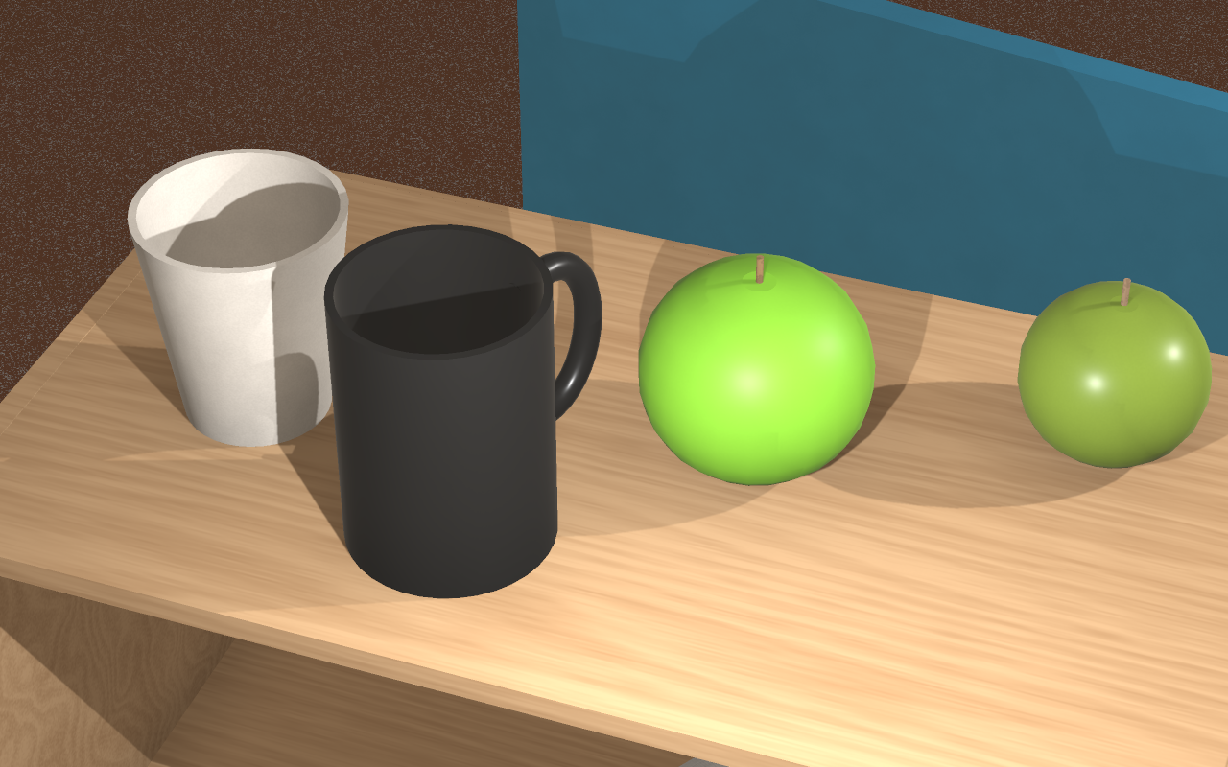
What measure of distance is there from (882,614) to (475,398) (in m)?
0.159

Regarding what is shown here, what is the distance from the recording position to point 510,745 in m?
1.192

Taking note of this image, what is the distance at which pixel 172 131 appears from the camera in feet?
11.465

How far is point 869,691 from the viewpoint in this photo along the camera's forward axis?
2.920 feet

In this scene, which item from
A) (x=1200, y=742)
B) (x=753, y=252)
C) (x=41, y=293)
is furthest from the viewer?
(x=41, y=293)

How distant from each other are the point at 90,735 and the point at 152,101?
2514 mm

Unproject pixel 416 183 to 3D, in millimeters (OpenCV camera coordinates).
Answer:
(-245, -248, 3400)

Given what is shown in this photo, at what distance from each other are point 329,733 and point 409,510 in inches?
12.59

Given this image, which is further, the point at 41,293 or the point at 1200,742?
the point at 41,293

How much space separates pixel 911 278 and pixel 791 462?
0.811m

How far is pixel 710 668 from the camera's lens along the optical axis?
89.9 cm

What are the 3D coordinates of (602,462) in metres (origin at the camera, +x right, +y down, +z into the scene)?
(-0.004, 0.028, 0.982)

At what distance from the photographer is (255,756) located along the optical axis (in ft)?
3.893

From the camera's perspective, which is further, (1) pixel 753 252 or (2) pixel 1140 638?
(1) pixel 753 252

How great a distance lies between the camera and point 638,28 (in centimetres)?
173.3

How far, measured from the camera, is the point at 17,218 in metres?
3.344

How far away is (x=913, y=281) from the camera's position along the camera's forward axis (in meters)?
1.735
